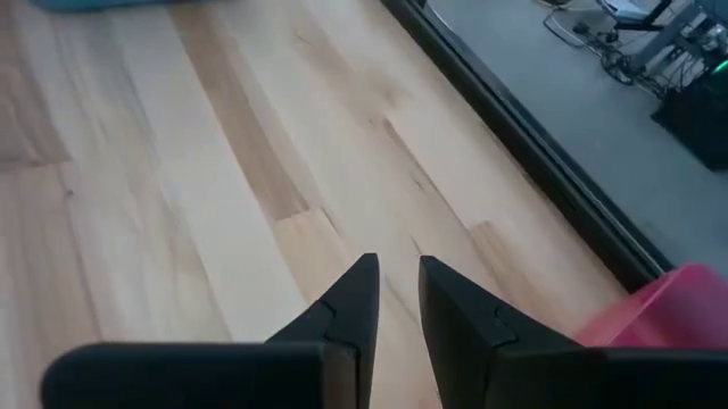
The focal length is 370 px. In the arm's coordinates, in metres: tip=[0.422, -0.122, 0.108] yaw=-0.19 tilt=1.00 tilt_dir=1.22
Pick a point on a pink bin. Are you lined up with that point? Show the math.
Pink bin: pixel (671, 316)
Spot straight below the gripper: (335, 361)
Error right in the picture ≈ 0.175 m
Error up in the picture ≈ 0.020 m
Picture right, in the arm's axes = (cos(yaw), sin(yaw)) = (cos(-0.19), sin(-0.19)) = (0.982, -0.189)
Picture up, in the arm's axes = (-sin(yaw), cos(yaw)) = (0.189, 0.982)
Move = error right × picture right + error up × picture up = 0.175 × (0.982, -0.189) + 0.020 × (0.189, 0.982) = (0.176, -0.013) m
Goal = tip + move = (0.422, -0.122) + (0.176, -0.013) = (0.598, -0.135) m
Length of the move = √(0.176² + (-0.013)²) = 0.176 m
Lined up (within 0.02 m)? 0.176 ≥ 0.02, so no
